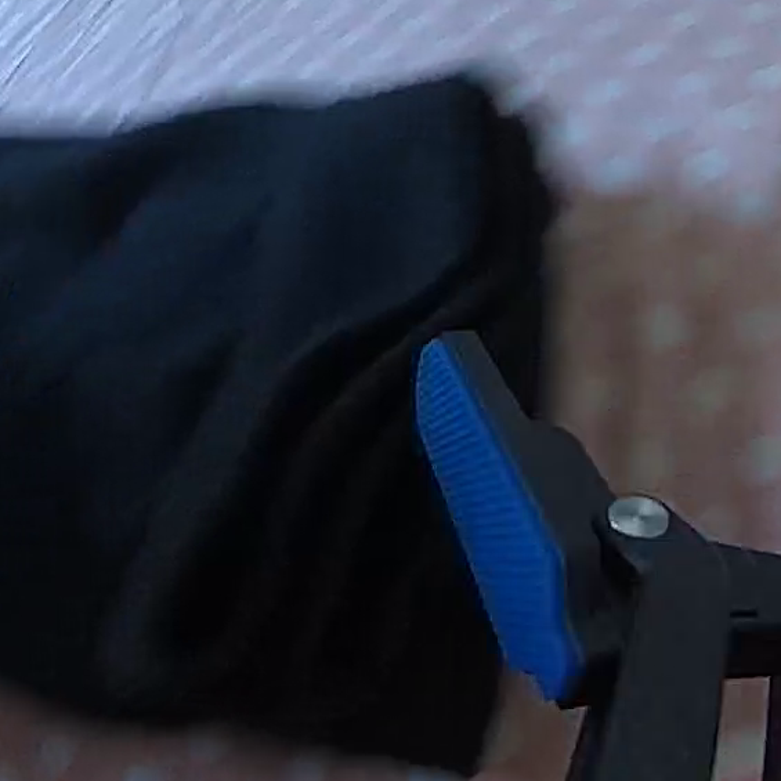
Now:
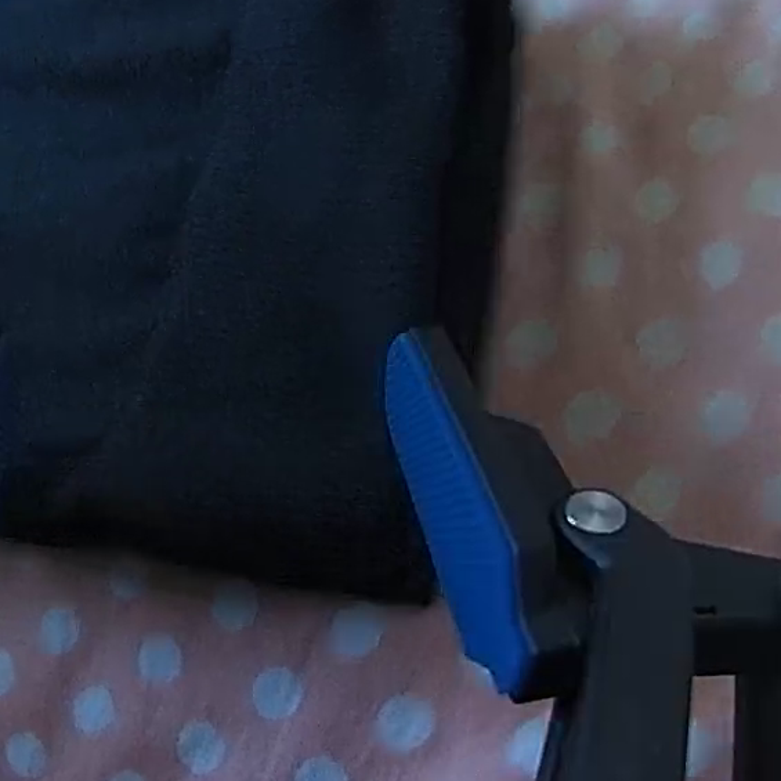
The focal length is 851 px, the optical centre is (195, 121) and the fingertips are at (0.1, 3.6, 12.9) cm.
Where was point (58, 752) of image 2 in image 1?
out of view
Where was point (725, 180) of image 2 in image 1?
[777, 371]
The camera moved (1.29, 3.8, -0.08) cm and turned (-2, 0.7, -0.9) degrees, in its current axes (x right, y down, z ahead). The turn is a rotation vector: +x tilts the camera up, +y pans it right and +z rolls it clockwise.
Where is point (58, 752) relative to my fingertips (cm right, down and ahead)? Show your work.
Same point in image 1: out of view, so can't triangulate
Depth by eye: about 13.5 cm
Right of the camera: about -2.8 cm
Down from the camera: about 12.7 cm
Offset = (right, down, depth) - fingertips = (-2.8, 12.7, 13.5) - (0.1, 3.6, 12.9) = (-2.9, 9.1, 0.6) cm
Between the fingers? no
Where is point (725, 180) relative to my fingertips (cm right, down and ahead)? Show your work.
Same point in image 1: (777, 371)
Lens distortion: too large to triangulate
Depth by eye: about 15.0 cm
Right of the camera: about 10.9 cm
Down from the camera: about 1.2 cm
Offset = (right, down, depth) - fingertips = (10.9, 1.2, 15.0) - (0.1, 3.6, 12.9) = (10.8, -2.4, 2.1) cm
Between the fingers? no
